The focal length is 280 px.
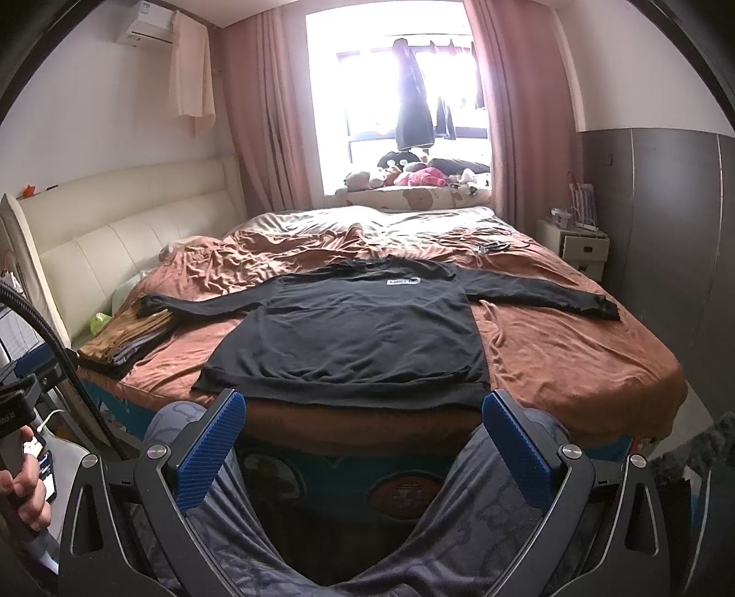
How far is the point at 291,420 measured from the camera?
39.4 cm

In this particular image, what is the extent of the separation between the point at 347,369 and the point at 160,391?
37.2 cm

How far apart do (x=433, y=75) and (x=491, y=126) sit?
0.873m

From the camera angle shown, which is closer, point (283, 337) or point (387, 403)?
point (387, 403)

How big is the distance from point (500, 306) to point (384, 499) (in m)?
0.470

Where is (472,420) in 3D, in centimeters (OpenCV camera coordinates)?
(14.6, 15.4, 35.0)

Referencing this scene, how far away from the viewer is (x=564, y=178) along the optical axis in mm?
1559

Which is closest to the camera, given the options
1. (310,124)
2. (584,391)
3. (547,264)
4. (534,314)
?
(584,391)

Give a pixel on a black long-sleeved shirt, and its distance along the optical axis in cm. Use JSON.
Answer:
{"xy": [353, 335], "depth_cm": 57.1}

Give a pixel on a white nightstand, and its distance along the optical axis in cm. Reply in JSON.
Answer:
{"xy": [579, 243], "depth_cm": 139.0}

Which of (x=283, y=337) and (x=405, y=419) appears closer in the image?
(x=405, y=419)

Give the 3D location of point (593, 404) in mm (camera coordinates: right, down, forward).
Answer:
(351, 150, 320)

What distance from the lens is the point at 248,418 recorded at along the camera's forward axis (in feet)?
1.331

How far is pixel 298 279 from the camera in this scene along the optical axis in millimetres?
937

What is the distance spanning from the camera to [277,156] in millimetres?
1760

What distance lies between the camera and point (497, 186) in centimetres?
173.2

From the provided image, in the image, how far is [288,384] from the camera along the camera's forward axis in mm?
432

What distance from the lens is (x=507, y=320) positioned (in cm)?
54.4

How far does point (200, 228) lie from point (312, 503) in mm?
1687
